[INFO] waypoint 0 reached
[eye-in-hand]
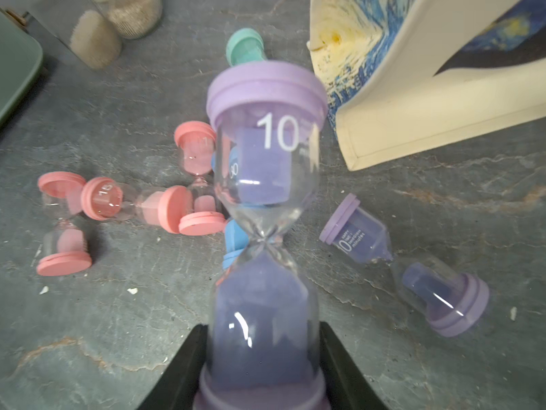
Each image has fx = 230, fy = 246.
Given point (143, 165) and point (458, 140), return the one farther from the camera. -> point (143, 165)
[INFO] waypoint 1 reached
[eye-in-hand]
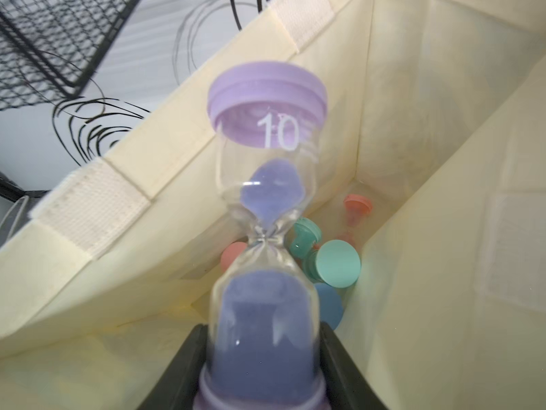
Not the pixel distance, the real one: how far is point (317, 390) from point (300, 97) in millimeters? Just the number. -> 81
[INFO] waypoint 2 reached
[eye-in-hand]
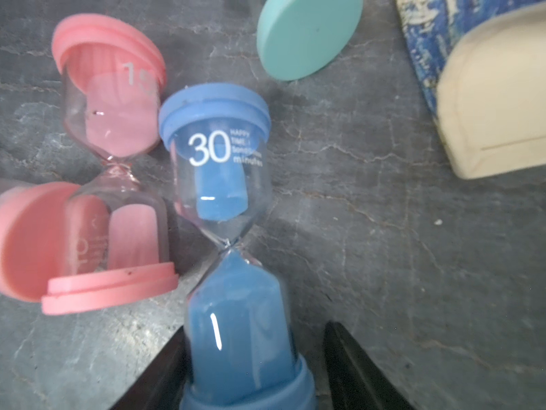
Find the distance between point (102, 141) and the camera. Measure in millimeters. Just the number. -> 91
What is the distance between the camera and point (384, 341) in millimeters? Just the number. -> 98
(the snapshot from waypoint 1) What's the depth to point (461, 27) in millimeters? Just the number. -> 130
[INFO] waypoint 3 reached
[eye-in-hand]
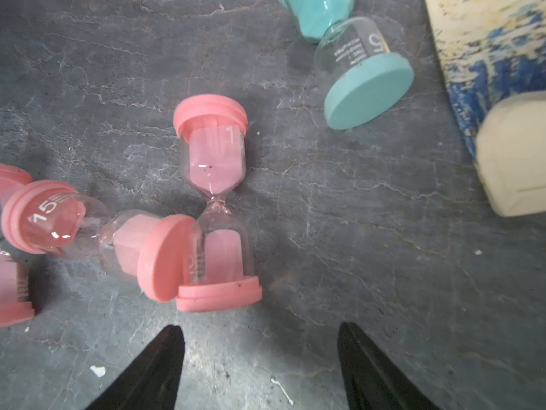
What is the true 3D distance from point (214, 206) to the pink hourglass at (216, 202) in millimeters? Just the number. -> 3
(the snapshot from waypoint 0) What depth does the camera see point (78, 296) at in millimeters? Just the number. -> 238
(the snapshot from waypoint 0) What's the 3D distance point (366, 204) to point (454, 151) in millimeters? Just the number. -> 88
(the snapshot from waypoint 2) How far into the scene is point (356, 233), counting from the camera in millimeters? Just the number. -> 105
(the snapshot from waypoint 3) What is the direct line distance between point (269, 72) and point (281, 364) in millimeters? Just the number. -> 172
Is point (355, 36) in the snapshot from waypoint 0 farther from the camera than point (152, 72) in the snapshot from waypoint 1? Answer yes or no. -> No.
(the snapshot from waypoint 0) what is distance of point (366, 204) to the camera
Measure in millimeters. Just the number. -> 213
